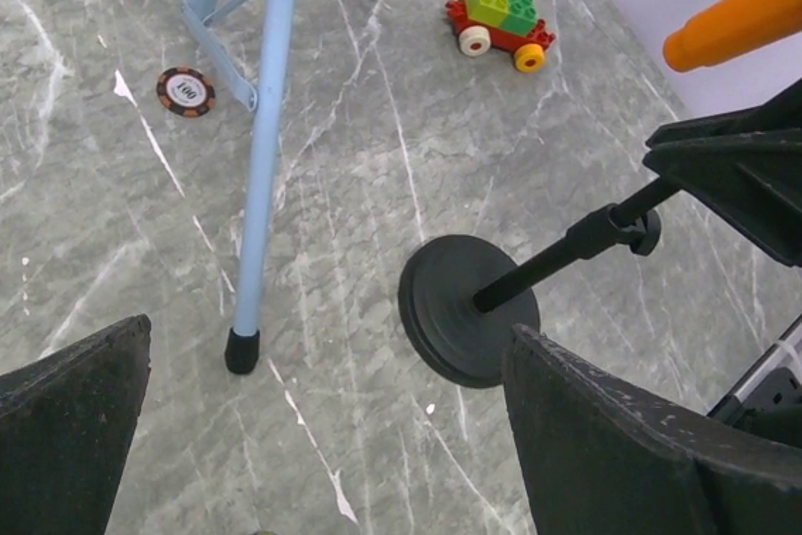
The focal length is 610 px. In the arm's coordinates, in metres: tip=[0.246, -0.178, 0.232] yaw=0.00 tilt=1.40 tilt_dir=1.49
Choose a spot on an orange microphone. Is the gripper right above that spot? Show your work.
Orange microphone: pixel (771, 10)
Going straight down, the gripper lands at: (169, 468)
Gap right in the picture ≈ 0.207 m
Gap up in the picture ≈ 0.185 m
Picture right, in the arm's axes = (cos(yaw), sin(yaw)) = (cos(0.00), sin(0.00)) = (1.000, 0.000)
Picture up, in the arm's axes = (-sin(yaw), cos(yaw)) = (0.000, 1.000)
Move = gap right × picture right + gap up × picture up = 0.207 × (1.000, 0.000) + 0.185 × (0.000, 1.000) = (0.207, 0.185) m
New position = tip + move = (0.246, -0.178) + (0.207, 0.185) = (0.453, 0.007) m
Length of the move = √(0.207² + 0.185²) = 0.278 m
Lined up (within 0.02 m)? 0.278 ≥ 0.02, so no
